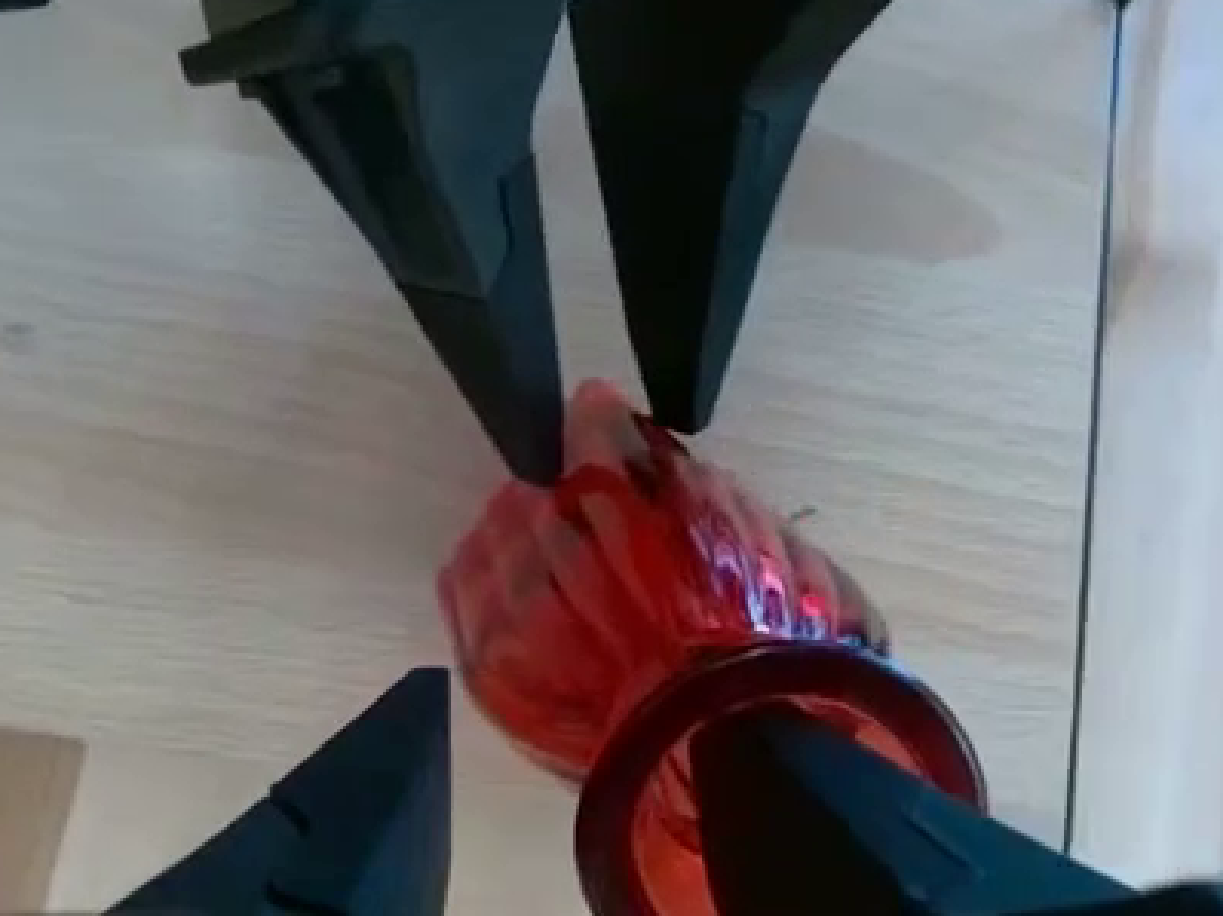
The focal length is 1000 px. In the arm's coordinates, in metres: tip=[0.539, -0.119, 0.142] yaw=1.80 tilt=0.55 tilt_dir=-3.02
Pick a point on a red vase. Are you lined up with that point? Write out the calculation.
Red vase: at (651, 614)
Going straight down, the gripper lands at: (538, 712)
Error right in the picture ≈ 0.013 m
Error up in the picture ≈ 0.012 m
Picture right, in the arm's axes = (cos(yaw), sin(yaw)) = (cos(1.80), sin(1.80)) = (-0.227, 0.974)
Picture up, in the arm's axes = (-sin(yaw), cos(yaw)) = (-0.974, -0.227)
Move = error right × picture right + error up × picture up = 0.013 × (-0.227, 0.974) + 0.012 × (-0.974, -0.227) = (-0.015, 0.010) m
Target = tip + move = (0.539, -0.119) + (-0.015, 0.010) = (0.524, -0.109) m
Distance to move = √((-0.015)² + 0.010²) = 0.018 m
Lined up (within 0.02 m)? 0.018 < 0.02, so yes
